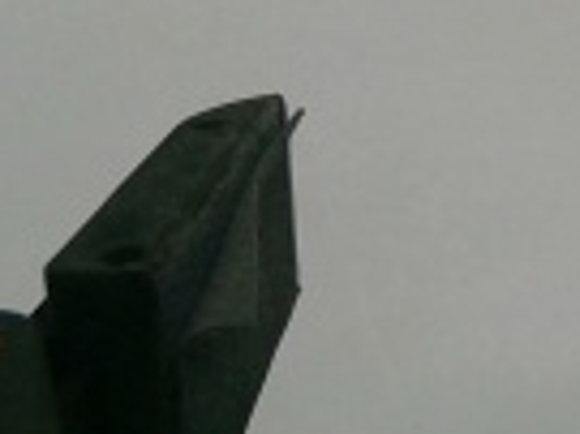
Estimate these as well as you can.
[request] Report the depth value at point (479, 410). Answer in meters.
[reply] 0.200m.
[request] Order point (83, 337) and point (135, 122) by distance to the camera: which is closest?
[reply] Point (83, 337).
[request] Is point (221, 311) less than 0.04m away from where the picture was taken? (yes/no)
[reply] No.
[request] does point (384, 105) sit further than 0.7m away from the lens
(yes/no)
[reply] No.
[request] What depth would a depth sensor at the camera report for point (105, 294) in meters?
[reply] 0.072m.
